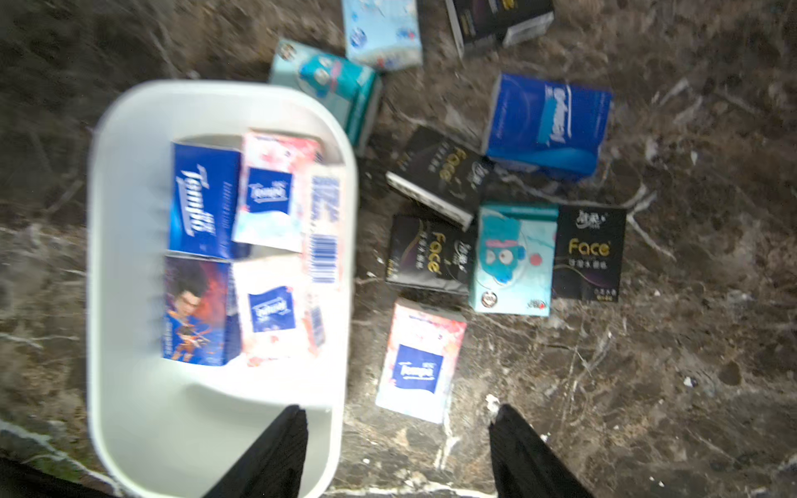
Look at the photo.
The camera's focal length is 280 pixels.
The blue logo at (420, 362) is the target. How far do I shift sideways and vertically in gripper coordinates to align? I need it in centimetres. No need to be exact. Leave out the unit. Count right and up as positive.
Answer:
+2, -7
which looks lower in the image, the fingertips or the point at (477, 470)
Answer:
the point at (477, 470)
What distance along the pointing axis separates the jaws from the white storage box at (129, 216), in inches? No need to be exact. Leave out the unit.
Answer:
4
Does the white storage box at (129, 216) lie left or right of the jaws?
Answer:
left
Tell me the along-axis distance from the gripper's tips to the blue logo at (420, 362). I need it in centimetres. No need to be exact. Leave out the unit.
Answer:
8
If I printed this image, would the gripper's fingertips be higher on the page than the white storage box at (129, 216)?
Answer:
no
